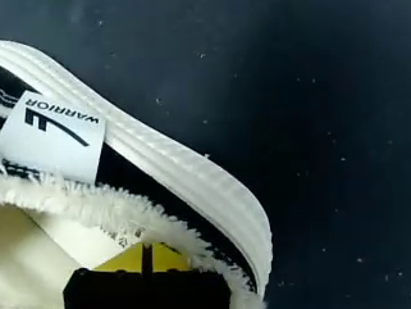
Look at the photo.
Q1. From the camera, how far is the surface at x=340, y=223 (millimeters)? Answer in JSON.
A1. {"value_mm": 109}

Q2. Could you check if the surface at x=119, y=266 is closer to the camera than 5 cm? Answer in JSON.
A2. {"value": false}

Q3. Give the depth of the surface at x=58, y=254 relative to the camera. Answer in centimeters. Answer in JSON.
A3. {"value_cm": 10.6}

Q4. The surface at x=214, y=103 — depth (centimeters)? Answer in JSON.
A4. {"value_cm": 11.5}

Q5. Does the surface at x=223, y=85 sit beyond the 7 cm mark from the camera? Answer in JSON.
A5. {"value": true}

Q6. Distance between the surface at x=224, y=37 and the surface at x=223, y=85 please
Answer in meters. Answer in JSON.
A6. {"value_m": 0.021}

